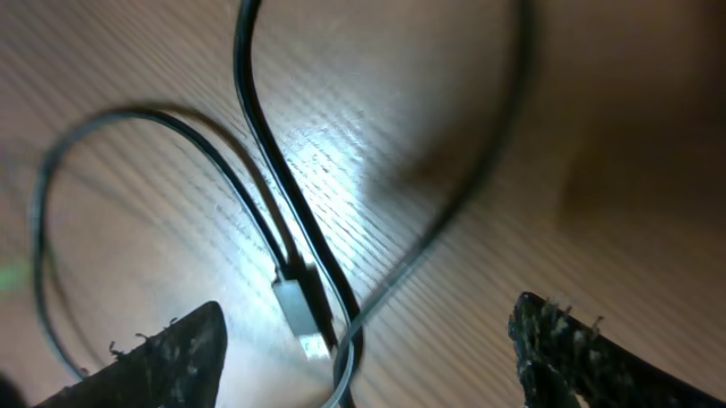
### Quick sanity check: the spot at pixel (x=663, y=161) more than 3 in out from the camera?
yes

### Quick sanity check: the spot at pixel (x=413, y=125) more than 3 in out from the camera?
yes

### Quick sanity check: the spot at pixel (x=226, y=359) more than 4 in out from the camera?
yes

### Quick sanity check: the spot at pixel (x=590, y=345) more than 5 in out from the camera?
no

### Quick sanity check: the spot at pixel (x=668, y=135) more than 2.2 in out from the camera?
yes

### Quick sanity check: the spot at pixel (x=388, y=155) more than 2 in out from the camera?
yes

